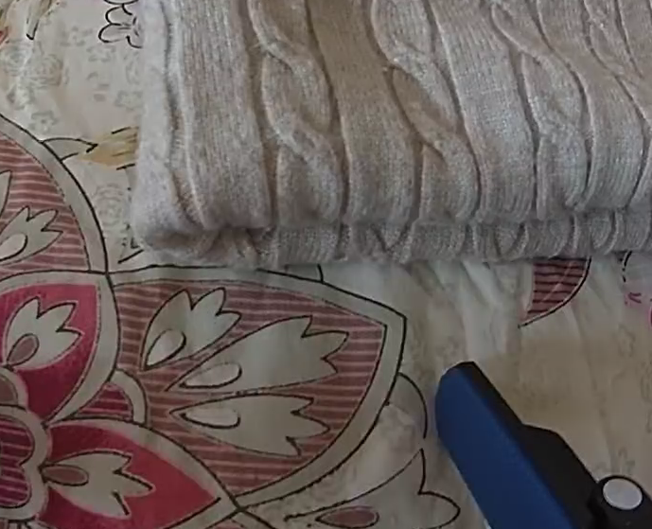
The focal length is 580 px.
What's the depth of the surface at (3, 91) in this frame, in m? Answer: 0.128
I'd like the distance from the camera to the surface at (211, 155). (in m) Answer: 0.098
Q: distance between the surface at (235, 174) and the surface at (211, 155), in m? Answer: 0.005
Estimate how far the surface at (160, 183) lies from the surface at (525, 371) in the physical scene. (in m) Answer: 0.090
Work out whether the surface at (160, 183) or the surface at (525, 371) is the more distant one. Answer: surface at (525, 371)
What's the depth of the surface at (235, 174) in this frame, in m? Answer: 0.099
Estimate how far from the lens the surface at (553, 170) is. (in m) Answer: 0.112
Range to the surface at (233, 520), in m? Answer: 0.104
